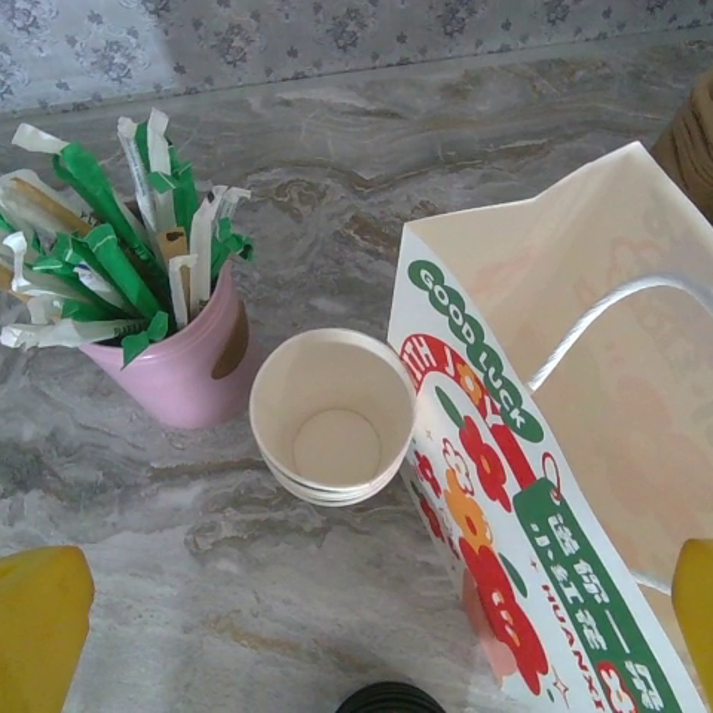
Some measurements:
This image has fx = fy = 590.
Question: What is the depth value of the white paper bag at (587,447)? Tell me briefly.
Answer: Looks like 38.8 cm.

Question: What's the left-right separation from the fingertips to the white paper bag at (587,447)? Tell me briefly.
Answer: Approximately 14.0 cm right.

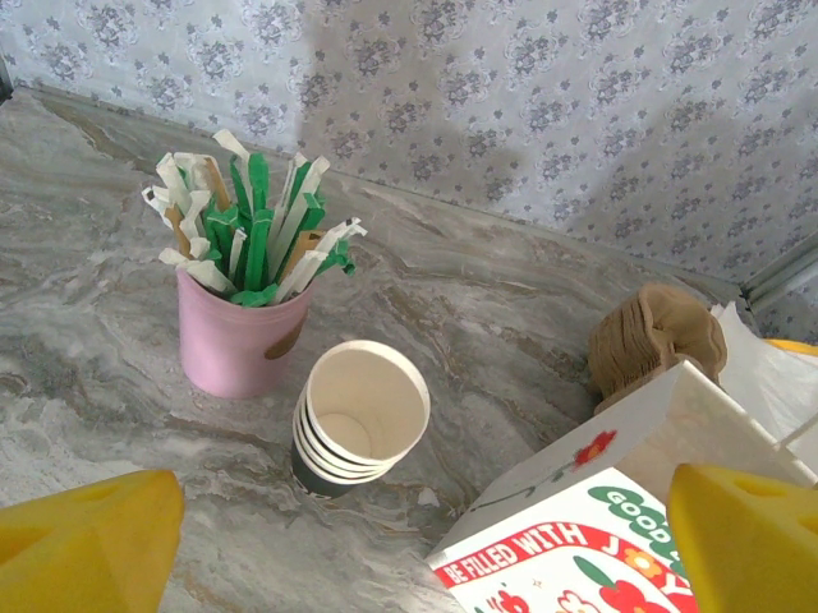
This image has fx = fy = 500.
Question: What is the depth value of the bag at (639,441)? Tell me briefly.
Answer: Looks like 25.6 cm.

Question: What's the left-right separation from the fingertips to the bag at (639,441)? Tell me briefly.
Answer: Approximately 11.3 cm right.

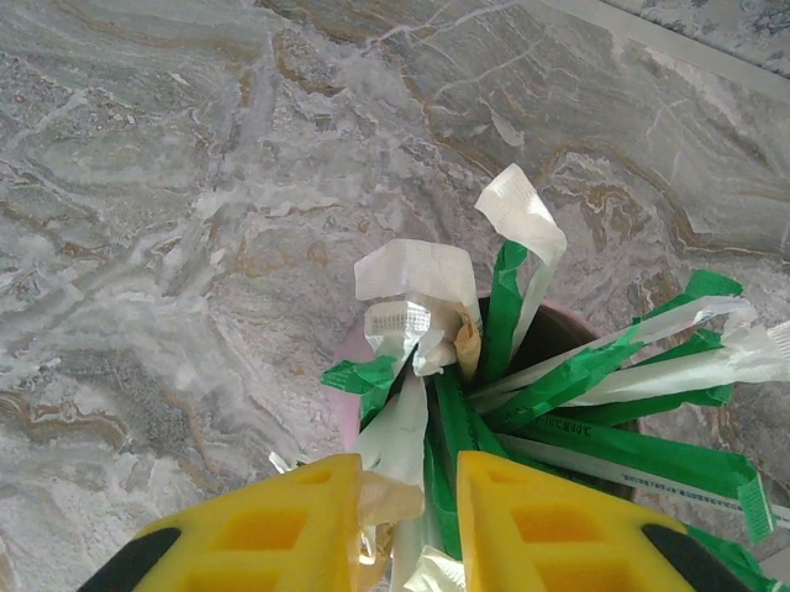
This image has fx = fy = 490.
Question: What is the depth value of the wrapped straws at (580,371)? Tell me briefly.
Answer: Looks like 12.3 cm.

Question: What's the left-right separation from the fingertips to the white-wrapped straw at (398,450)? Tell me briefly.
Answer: Approximately 0.2 cm left.

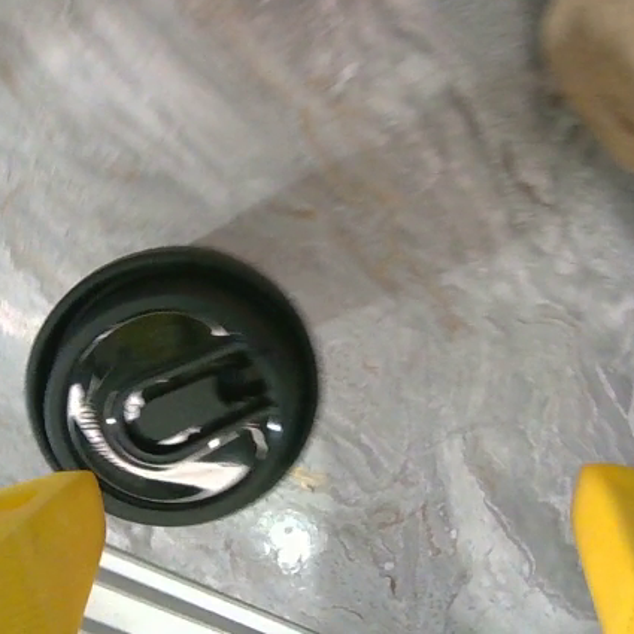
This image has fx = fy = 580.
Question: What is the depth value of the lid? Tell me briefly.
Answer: Looks like 16.4 cm.

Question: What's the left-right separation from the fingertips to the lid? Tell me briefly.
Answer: Approximately 4.7 cm left.

